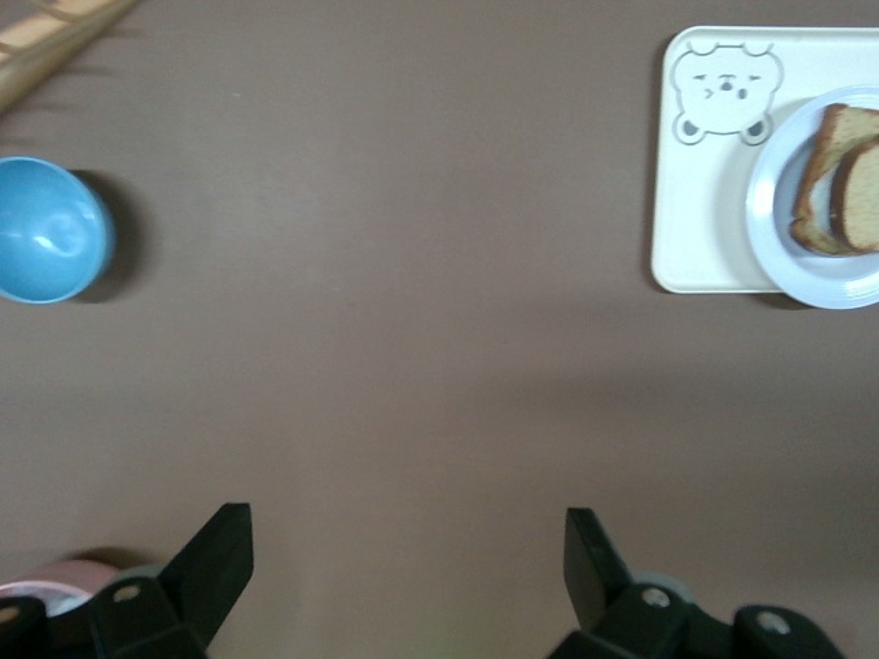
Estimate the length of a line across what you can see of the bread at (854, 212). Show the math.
Actual size: about 9.5 cm
Edges: (854, 148), (854, 250)
Size in the image = 250 - 148 = 102 px
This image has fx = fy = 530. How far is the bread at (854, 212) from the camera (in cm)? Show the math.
Depth = focal length * actual size / size in the image = 530 * 9.5 / 102 = 49.4 cm
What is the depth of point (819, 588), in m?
0.635
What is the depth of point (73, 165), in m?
0.539
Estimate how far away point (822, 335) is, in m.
0.597
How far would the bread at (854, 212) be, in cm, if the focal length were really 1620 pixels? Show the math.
Depth = focal length * actual size / size in the image = 1620 * 9.5 / 102 = 150.9 cm
